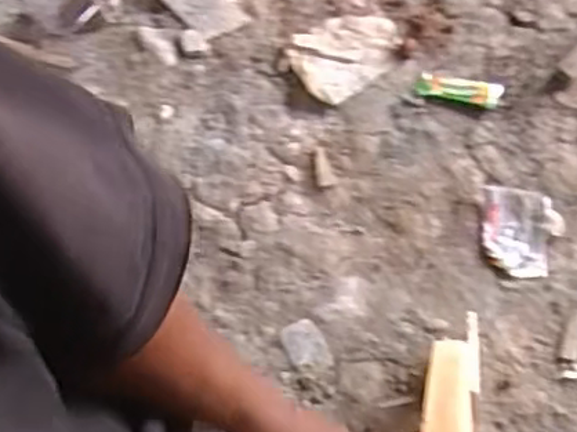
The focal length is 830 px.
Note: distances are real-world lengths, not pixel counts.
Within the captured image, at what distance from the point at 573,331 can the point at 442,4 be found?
2.226 feet

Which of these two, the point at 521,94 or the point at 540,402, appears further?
the point at 521,94

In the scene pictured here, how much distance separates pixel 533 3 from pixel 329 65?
1.379 ft

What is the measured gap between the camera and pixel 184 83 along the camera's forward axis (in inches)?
62.50

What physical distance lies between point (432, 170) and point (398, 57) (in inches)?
9.43

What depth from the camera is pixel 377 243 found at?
1431 mm

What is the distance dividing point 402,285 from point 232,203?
1.084ft

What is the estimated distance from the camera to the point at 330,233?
144.1 cm

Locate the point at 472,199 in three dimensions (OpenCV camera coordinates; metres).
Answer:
(0.326, -0.029, 1.438)

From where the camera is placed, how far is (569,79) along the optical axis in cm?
149.6

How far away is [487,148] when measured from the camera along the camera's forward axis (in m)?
1.477

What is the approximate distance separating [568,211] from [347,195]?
39.4 centimetres

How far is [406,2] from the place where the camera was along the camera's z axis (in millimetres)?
1608

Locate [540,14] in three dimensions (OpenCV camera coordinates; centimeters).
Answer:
(48.2, -38.4, 155.6)

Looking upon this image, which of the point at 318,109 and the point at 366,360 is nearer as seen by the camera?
the point at 366,360

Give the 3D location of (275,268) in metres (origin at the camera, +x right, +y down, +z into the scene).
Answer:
(-0.021, 0.090, 1.419)

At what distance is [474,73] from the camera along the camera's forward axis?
1525 mm

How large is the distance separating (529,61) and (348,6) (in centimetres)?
36.2

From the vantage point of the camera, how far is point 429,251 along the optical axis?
4.656 feet

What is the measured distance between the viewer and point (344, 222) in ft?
4.747
